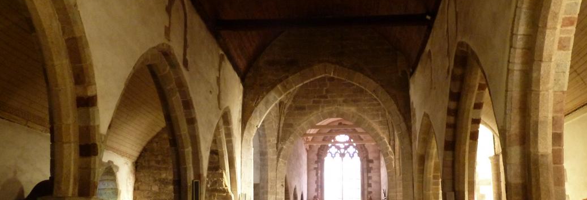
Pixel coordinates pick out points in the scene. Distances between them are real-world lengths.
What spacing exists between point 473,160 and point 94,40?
15.7ft

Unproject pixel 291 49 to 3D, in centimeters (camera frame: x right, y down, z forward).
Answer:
(-4, -95, 1206)

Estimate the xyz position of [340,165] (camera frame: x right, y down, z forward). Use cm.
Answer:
(193, 269, 2621)

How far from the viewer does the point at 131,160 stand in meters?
11.9

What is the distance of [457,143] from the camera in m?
7.92

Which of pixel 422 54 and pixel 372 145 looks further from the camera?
pixel 372 145

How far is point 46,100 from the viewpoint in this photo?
802cm

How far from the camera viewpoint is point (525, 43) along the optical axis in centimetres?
478

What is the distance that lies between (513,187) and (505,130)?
1.51ft

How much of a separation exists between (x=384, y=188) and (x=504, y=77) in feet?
61.6

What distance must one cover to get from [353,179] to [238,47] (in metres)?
15.9

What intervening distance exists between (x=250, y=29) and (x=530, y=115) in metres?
5.32

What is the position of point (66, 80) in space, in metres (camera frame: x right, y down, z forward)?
(-1.77, -0.15, 5.01)

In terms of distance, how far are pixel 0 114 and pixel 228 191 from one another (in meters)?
4.18

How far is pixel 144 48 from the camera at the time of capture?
6632 millimetres

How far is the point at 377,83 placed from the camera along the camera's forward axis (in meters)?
11.8

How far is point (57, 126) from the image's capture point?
199 inches

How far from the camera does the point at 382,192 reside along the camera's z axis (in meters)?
24.4

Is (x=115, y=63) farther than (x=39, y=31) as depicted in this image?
Yes

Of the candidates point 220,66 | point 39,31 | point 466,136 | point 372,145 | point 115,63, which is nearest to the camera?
point 39,31

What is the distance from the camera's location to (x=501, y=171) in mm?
10944

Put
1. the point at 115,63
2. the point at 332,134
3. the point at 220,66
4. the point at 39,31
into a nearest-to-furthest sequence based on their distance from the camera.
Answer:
the point at 39,31 → the point at 115,63 → the point at 220,66 → the point at 332,134

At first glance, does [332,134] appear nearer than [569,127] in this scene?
No
